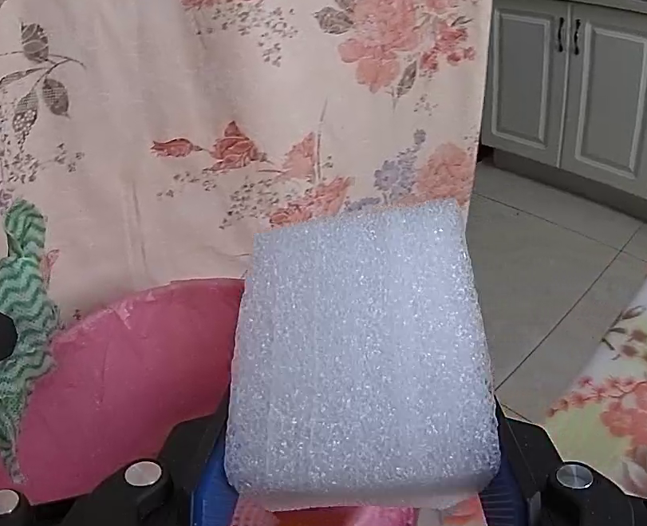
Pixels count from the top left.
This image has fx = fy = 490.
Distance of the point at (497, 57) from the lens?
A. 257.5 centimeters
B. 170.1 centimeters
B

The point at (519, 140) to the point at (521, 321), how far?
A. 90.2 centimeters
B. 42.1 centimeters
A

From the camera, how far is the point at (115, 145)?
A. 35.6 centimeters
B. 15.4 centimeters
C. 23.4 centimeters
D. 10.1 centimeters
A

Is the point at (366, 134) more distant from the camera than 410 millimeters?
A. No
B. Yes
B

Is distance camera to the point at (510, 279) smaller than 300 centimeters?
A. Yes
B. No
A

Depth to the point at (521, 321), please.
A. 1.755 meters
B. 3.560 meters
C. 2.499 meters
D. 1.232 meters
D

